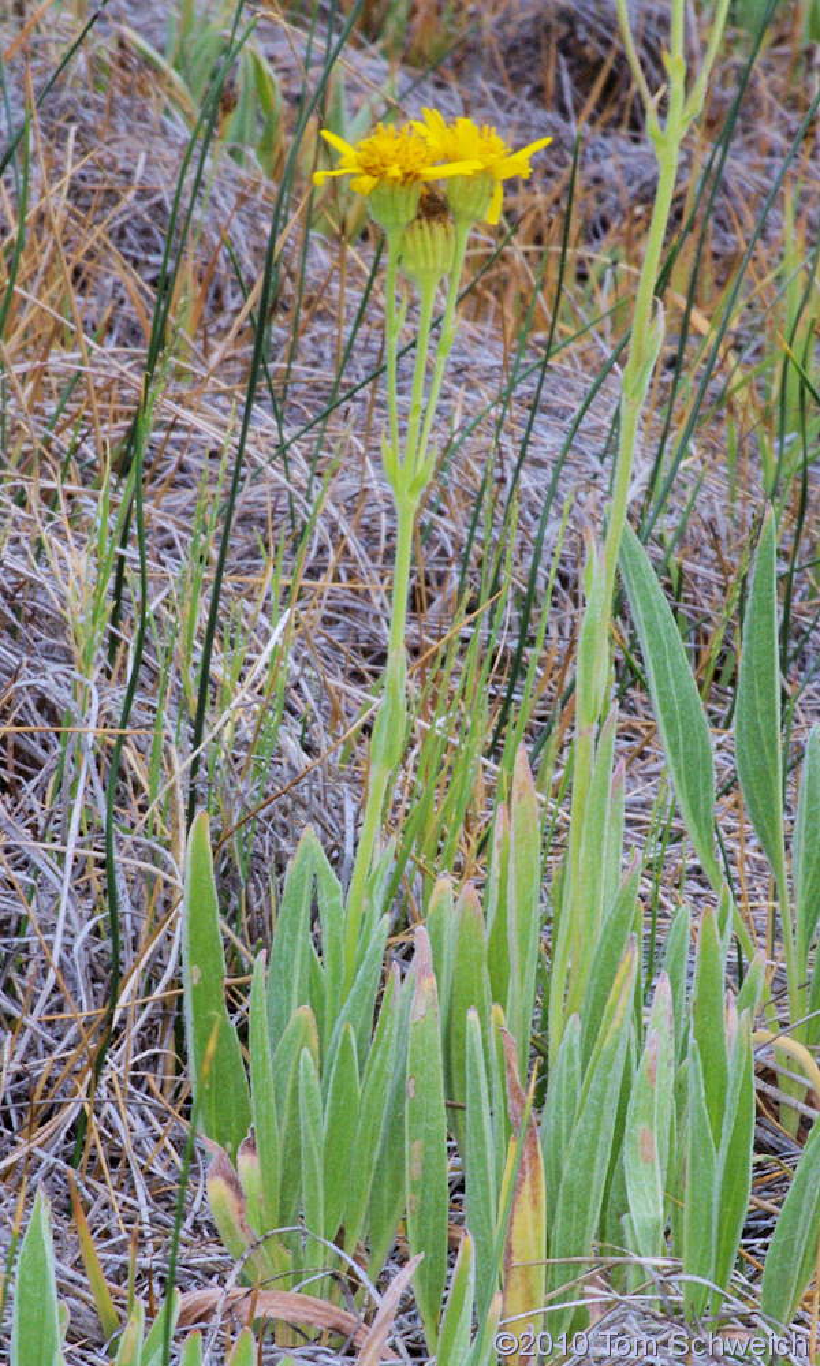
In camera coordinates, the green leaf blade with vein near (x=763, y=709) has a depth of 39 cm.
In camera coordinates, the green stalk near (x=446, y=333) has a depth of 29 cm.
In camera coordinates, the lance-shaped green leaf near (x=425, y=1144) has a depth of 30 cm.
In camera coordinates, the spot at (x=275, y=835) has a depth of 42 cm.
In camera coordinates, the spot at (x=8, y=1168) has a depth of 35 cm.
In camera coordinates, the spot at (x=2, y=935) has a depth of 39 cm.
